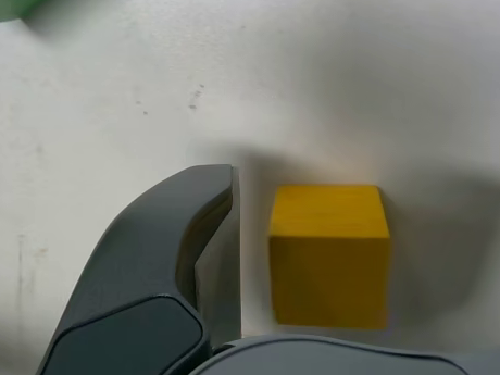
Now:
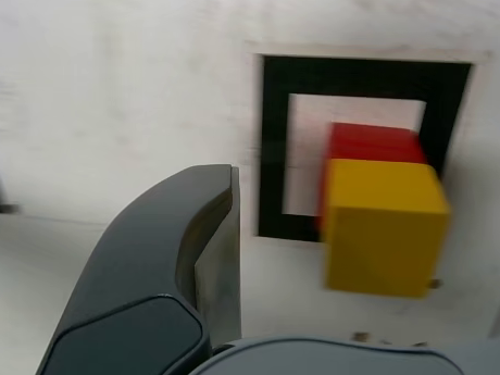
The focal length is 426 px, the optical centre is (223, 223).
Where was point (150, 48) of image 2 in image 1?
hidden
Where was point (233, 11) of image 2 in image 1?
hidden
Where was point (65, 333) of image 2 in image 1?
on the gripper
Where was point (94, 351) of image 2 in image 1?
on the gripper
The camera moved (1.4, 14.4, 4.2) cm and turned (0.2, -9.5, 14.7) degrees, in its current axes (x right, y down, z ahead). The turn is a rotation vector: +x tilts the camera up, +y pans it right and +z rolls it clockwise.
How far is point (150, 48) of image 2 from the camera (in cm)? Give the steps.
In image 1: hidden, so can't triangulate
Depth by eye ≈ 20.1 cm
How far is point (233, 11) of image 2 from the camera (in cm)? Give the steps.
In image 1: hidden, so can't triangulate
Depth by eye ≈ 18.5 cm
